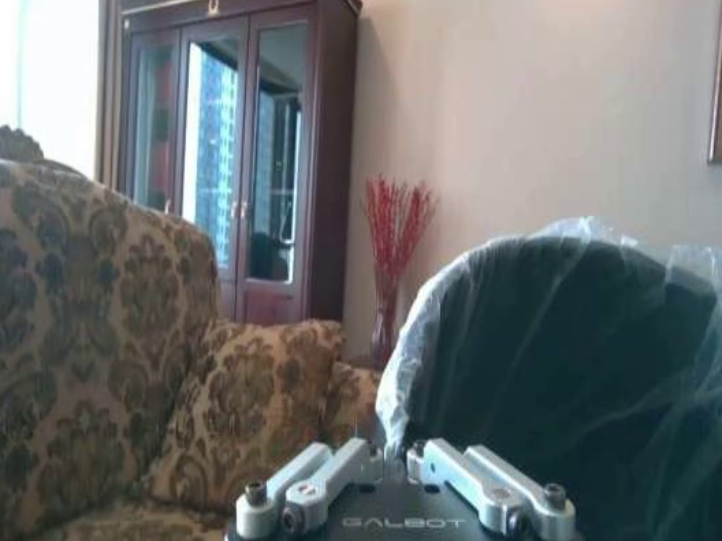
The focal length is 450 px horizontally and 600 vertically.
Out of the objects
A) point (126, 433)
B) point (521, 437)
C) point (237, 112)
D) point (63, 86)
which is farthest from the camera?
point (63, 86)

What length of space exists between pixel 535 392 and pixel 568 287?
49mm

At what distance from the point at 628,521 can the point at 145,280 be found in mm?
1146

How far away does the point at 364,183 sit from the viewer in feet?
8.920

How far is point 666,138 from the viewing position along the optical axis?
2.075m

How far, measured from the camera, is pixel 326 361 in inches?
43.77

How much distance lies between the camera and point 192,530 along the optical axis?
89.4 centimetres

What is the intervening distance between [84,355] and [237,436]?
0.356 m

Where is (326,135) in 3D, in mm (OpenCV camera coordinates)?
(-194, -556, 2453)

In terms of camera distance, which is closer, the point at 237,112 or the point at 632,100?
the point at 632,100

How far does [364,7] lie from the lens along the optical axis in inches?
107.42

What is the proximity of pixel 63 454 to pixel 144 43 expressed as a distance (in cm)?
261.2

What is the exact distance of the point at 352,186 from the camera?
2.749 m

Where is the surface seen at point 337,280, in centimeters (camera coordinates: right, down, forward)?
(-14.5, 4.3, 264.9)

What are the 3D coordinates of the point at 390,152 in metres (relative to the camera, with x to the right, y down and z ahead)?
(0.172, -0.529, 2.649)

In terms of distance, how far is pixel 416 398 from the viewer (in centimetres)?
19.6

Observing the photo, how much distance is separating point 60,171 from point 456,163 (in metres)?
1.921

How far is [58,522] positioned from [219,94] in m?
2.160

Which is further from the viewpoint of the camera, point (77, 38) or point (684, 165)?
point (77, 38)

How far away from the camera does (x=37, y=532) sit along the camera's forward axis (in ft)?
2.788

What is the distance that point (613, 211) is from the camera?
207.9 centimetres

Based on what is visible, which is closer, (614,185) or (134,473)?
(134,473)

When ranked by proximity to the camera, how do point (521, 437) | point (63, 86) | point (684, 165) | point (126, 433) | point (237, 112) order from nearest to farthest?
point (521, 437) < point (126, 433) < point (684, 165) < point (237, 112) < point (63, 86)
